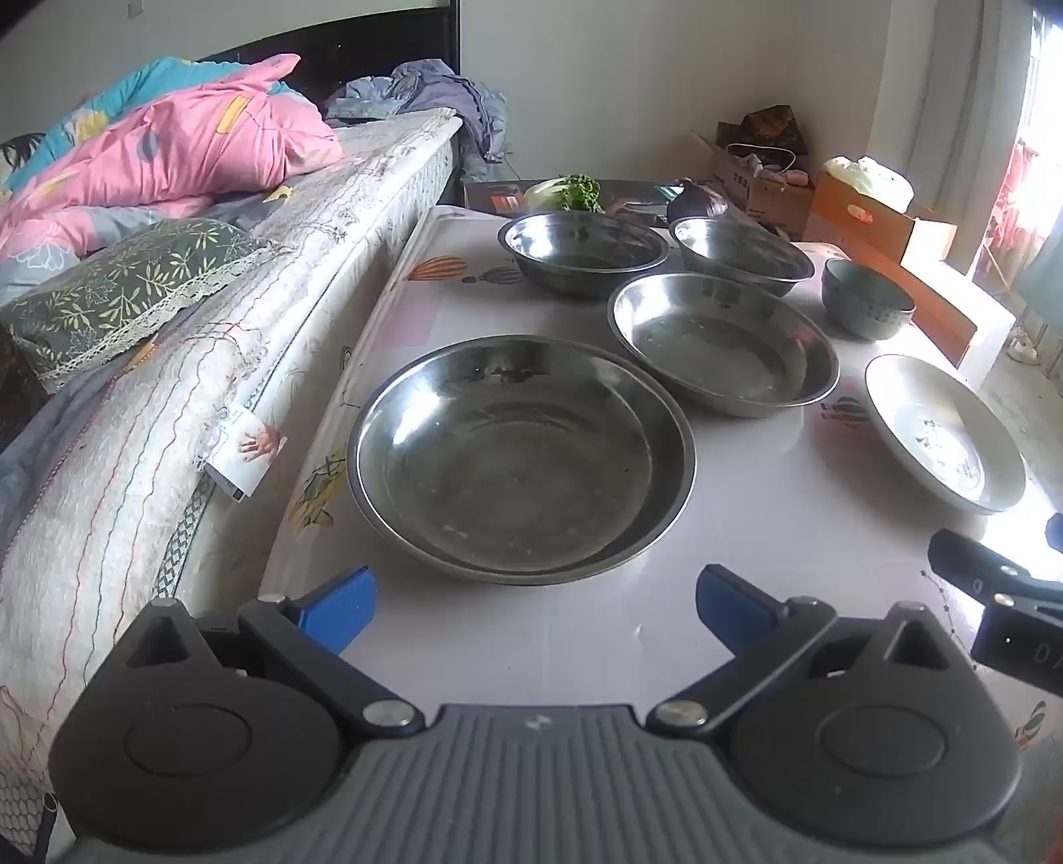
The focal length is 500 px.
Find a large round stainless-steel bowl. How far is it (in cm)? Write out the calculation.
Position in the image: (515, 460)
Opposite edges: (347, 460), (694, 460)
Apparent size = 694 − 347 = 347 px
Real size ≈ 19.0 cm
Distance = focal length × real size / apparent size = 500 × 19.0 / 347 = 27.4 cm
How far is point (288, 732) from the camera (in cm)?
5.2
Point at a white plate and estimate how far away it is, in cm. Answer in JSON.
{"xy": [943, 433], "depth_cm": 32.5}
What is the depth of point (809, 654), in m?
0.072
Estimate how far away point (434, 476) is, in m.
0.293
